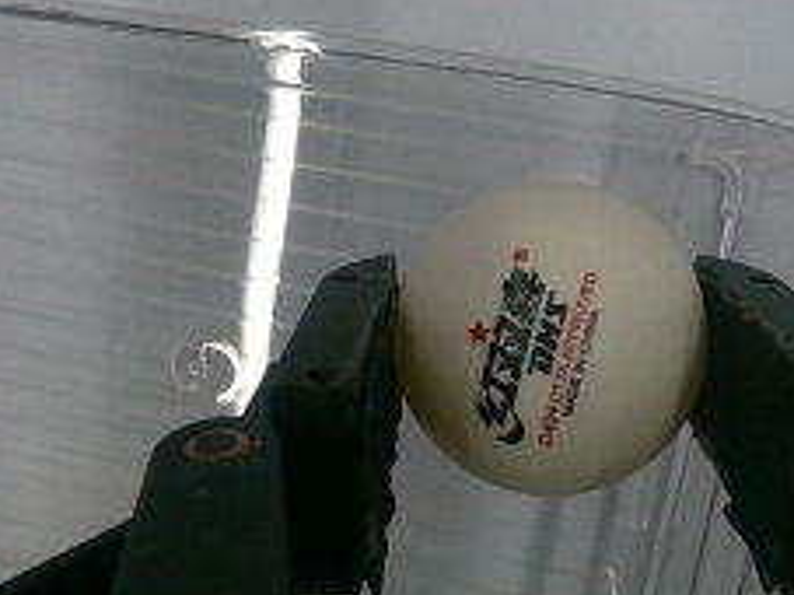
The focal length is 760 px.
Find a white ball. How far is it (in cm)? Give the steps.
Location: (547, 309)
Opposite edges: (397, 337), (704, 337)
Size in the image = 704 - 397 = 307 px
Real size ≈ 3.4 cm
Distance = focal length × real size / size in the image = 760 × 3.4 / 307 = 8.4 cm
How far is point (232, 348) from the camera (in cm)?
20.5
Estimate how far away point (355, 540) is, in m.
0.069
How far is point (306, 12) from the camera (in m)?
0.189
